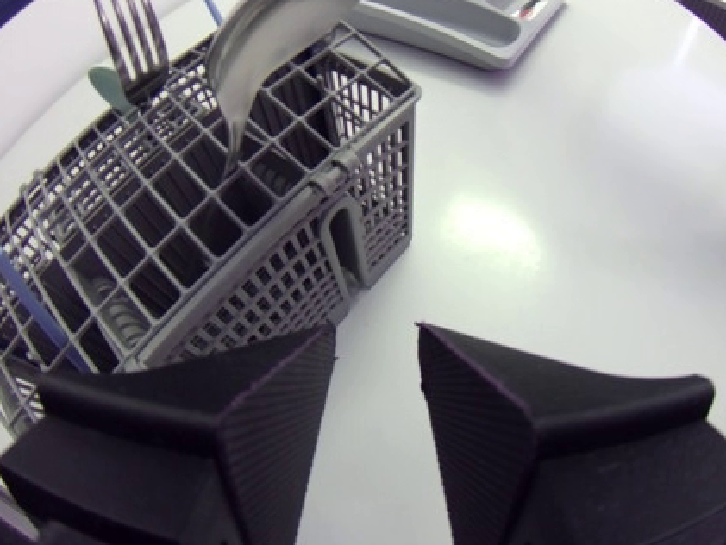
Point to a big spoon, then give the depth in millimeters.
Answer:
[278, 18], 80 millimeters

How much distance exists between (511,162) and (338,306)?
0.174 meters

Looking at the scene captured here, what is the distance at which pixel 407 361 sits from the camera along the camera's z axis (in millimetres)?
220

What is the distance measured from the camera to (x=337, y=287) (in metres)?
0.200

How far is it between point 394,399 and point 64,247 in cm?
18.2

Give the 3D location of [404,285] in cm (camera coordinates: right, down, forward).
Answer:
(2.6, 0.8, 24.1)

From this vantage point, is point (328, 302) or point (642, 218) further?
point (642, 218)

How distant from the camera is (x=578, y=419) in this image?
3.8 cm

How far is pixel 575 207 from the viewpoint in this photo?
0.829ft

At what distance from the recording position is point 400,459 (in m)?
0.195

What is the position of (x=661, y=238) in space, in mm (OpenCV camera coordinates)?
(225, -19, 232)

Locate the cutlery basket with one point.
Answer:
(237, 223)

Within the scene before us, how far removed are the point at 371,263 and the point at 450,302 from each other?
0.182ft

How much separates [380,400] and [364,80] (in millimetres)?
164

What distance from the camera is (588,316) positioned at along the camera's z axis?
0.217 metres

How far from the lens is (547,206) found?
256mm

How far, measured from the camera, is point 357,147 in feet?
0.449

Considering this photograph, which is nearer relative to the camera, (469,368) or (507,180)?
(469,368)

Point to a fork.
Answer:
[142, 25]
